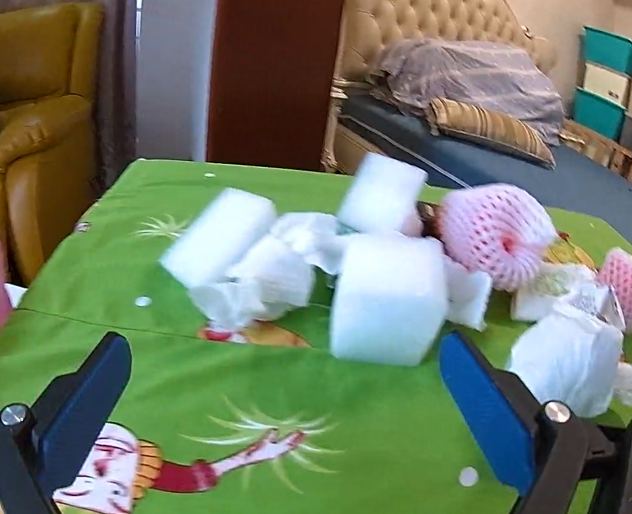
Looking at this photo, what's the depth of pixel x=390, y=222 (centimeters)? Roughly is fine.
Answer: 26
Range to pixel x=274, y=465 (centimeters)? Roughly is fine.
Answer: 17
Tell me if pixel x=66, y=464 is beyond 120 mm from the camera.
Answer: no
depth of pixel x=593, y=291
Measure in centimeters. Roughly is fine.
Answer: 24
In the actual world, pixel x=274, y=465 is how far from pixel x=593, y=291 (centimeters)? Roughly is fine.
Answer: 26
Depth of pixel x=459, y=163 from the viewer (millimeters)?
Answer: 1239
